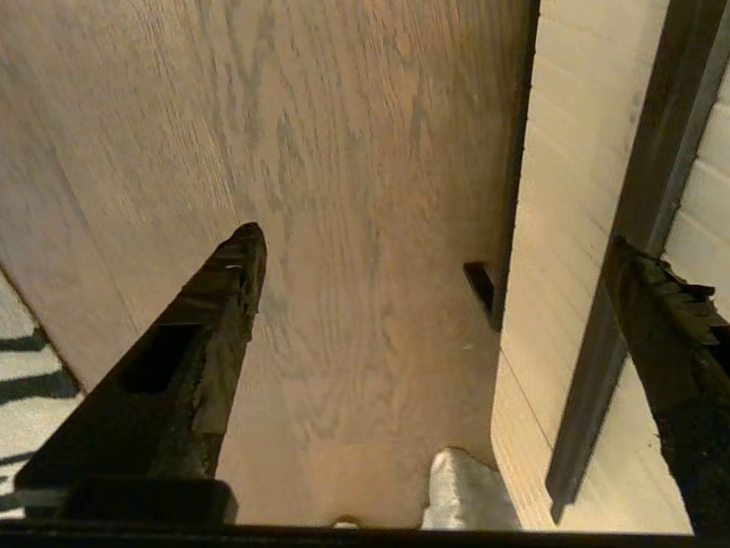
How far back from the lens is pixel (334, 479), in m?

It's roughly 0.733m from the lens.

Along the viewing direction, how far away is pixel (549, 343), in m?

Somewhere near 0.342m.

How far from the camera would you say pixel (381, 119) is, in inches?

Looks like 17.1in.

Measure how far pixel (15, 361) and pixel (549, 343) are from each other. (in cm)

That's roughly 51.6cm.

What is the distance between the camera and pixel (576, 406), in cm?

I'd estimate 27.2cm.

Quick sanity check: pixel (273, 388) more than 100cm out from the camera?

No

